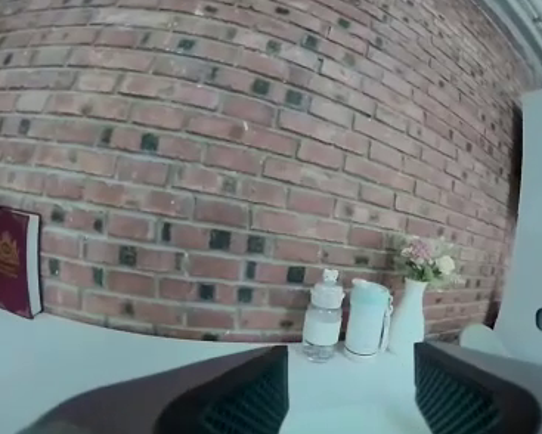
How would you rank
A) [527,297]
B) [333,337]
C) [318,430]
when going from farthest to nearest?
[527,297]
[333,337]
[318,430]

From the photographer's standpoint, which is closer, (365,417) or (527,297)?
(365,417)

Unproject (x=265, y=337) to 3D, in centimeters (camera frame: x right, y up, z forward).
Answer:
(-2.8, -28.8, 50.8)

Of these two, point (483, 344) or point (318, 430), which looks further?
point (483, 344)

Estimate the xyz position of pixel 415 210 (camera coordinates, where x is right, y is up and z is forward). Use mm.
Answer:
(417, 25, 554)

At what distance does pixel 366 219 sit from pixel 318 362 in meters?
0.366

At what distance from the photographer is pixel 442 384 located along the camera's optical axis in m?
0.048

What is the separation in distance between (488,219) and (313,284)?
780 mm

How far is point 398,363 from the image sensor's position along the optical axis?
0.391m

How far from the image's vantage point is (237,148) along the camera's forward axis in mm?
488

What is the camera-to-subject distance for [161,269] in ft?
1.563

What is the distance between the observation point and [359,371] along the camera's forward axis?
37.8cm

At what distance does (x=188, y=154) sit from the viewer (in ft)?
1.560

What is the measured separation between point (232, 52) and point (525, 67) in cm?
172.4

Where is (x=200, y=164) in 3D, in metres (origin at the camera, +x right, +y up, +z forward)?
(-0.150, 0.108, 0.480)

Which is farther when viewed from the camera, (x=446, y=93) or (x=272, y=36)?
(x=446, y=93)

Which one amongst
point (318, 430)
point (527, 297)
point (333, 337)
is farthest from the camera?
point (527, 297)

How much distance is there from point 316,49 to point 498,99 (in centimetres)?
90.7

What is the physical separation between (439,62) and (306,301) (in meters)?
0.913

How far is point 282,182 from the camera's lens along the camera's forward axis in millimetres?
506

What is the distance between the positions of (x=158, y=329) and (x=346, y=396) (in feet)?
1.375

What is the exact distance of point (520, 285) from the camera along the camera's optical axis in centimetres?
49.2

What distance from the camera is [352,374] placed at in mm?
371
